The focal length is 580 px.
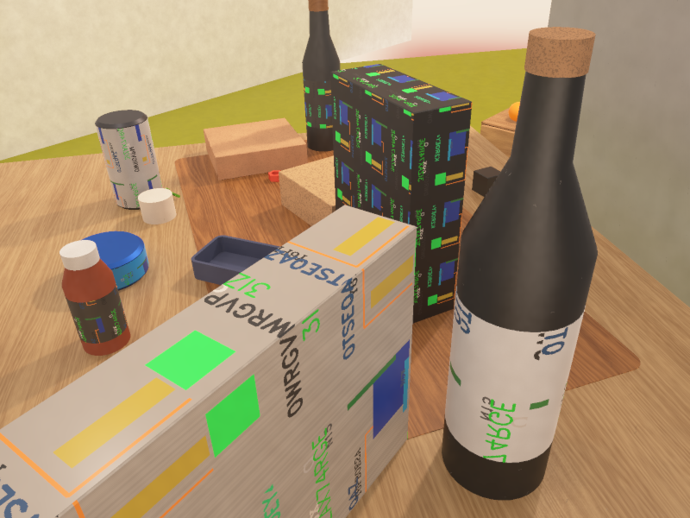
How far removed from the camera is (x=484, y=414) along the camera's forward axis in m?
0.37

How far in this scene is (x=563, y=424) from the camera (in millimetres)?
460

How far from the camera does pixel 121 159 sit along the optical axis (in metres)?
0.76

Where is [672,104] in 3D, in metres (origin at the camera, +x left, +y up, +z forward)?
(-0.442, 0.209, 0.781)

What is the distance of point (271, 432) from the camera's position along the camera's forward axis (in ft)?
0.93

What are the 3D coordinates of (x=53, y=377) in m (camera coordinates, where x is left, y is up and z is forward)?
(0.263, -0.107, 0.521)

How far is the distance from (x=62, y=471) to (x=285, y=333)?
0.10 metres

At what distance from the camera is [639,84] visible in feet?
2.75

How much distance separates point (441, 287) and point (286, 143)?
42.9cm

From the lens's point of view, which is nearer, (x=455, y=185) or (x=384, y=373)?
(x=384, y=373)

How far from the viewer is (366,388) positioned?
0.36 meters

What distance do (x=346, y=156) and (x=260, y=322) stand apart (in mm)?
342

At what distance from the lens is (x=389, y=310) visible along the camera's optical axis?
1.158 feet

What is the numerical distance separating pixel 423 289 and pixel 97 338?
307 millimetres

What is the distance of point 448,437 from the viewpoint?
16.21 inches

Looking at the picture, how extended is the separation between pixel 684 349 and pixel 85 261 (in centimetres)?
54.2

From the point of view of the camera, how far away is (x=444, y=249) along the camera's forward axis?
541 mm

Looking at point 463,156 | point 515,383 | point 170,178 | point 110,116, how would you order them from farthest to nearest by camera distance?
1. point 170,178
2. point 110,116
3. point 463,156
4. point 515,383

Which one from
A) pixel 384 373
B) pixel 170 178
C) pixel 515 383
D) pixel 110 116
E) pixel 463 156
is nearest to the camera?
pixel 515 383

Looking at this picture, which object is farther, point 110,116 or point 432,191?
point 110,116

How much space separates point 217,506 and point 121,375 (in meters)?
0.07

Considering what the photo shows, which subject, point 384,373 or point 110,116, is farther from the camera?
point 110,116

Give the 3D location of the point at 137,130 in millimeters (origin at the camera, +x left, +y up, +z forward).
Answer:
(268, 166, 748)
